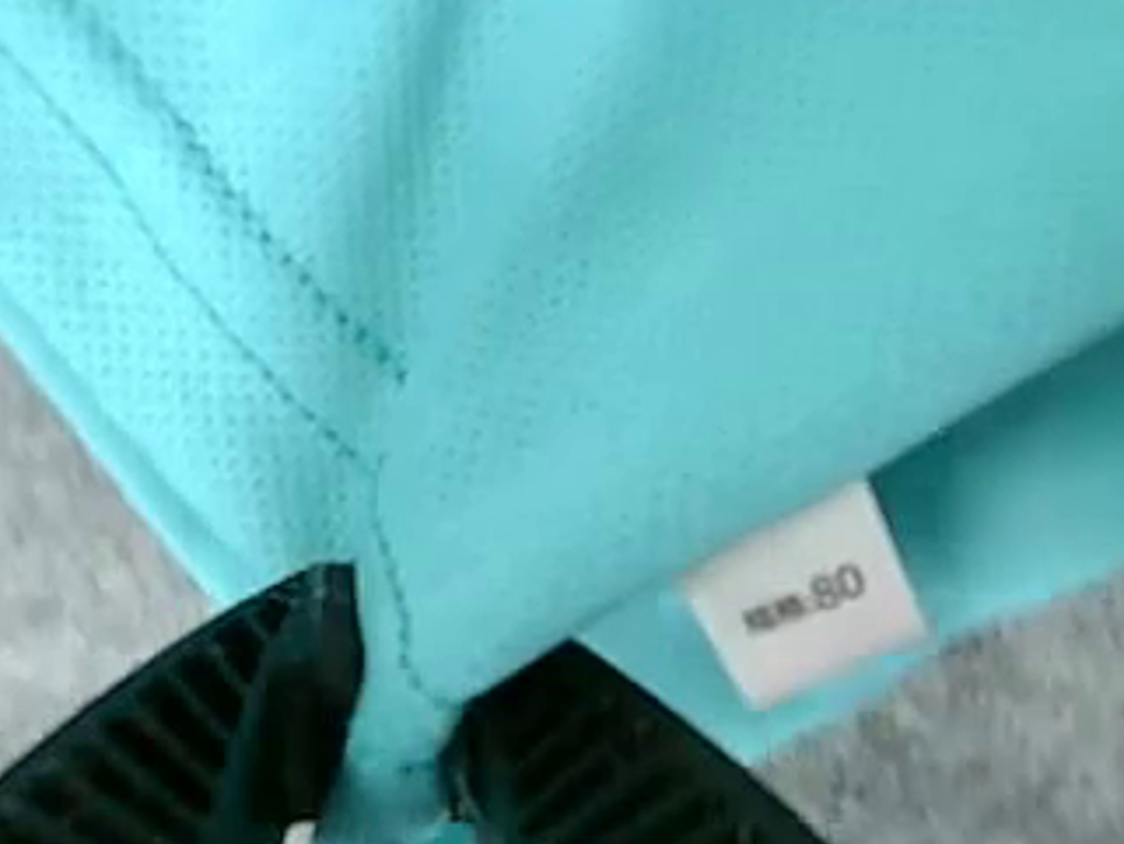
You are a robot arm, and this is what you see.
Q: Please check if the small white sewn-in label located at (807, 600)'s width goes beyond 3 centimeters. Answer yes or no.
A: No.
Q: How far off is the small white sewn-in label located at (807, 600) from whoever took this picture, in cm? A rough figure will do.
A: 12
